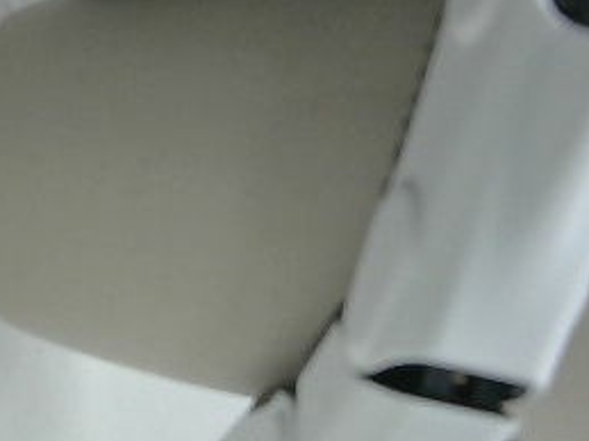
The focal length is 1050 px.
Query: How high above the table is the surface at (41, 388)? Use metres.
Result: approximately 0.000 m
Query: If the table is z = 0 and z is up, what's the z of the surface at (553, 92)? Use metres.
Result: approximately 0.103 m
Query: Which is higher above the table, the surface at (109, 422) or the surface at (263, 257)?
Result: the surface at (263, 257)
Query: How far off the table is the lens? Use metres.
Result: approximately 0.100 m
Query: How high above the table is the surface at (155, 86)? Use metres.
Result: approximately 0.062 m
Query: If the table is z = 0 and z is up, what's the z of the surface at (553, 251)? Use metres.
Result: approximately 0.102 m
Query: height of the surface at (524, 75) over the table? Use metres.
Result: approximately 0.102 m
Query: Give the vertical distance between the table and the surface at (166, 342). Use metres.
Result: approximately 0.059 m
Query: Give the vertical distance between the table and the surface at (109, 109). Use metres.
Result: approximately 0.056 m
